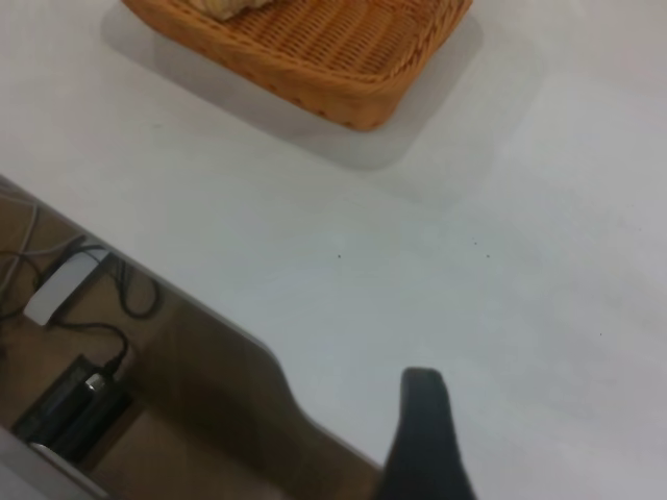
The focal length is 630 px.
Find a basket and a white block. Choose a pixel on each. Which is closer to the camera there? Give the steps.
Basket: pixel (334, 83), depth ~ 42.2 cm
White block: pixel (57, 286), depth ~ 132.0 cm
Compare the depths: 42.2 < 132.0
Answer: basket
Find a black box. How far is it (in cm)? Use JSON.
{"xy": [73, 417], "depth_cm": 117.0}
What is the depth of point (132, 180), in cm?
49.1
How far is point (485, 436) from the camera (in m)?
0.407
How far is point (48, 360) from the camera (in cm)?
126.8
